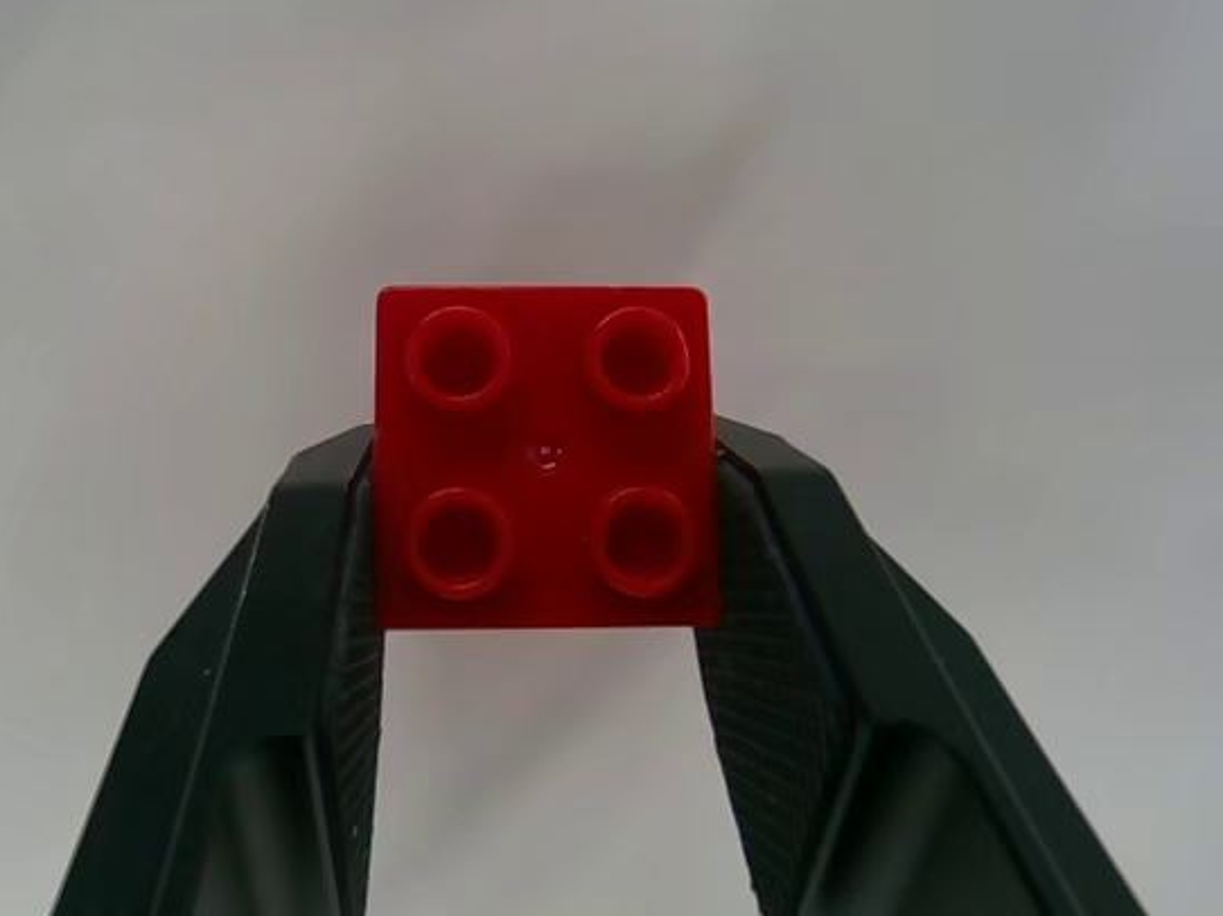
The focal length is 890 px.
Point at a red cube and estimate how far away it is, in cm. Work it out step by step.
Pixel: (542, 465)
Endpoints: (543, 288), (547, 626)
Apparent size = √((547 - 543)² + (626 - 288)²) = 338 px
Physical size ≈ 3.1 cm
Distance from the camera = focal length × physical size / apparent size = 890 × 3.1 / 338 = 8.2 cm
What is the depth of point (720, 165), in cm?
12.7
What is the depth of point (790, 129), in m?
0.129
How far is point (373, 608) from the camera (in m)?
0.079
